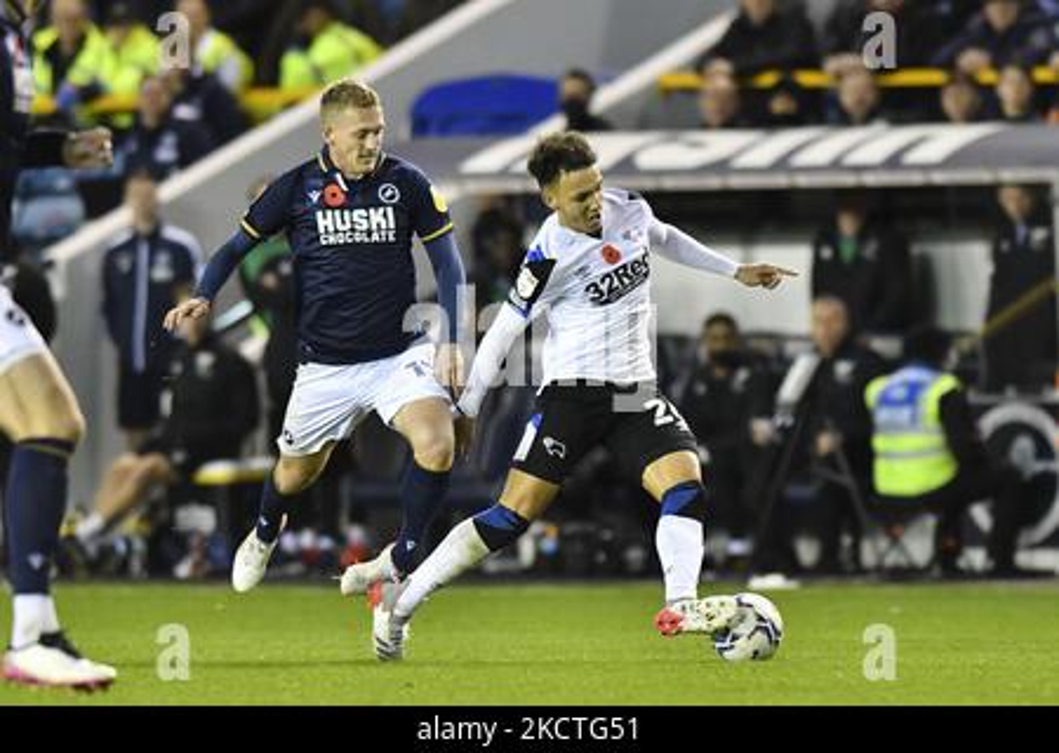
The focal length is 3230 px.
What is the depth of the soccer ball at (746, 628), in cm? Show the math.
Edges: (712, 636), (782, 636)
Real size ~ 28.3 cm
Size in pixels = 782 - 712 = 70 px
Distance from the camera = focal length * real size / size in pixels = 3230 * 28.3 / 70 = 1305.8 cm
